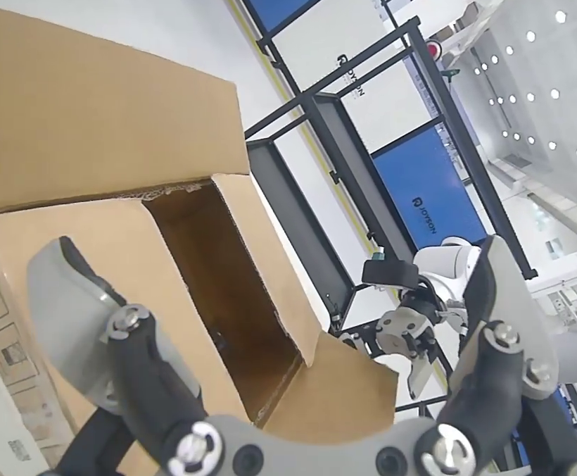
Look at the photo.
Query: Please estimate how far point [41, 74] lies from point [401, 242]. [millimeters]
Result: Approximately 1127 millimeters
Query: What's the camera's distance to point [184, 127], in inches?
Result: Approximately 13.4 inches
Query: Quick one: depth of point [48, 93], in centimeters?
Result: Approximately 22.0 centimeters
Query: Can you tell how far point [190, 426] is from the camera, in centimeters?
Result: Approximately 6.8 centimeters
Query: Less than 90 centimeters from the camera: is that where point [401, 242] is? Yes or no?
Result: No
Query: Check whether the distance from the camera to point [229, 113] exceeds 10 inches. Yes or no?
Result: Yes
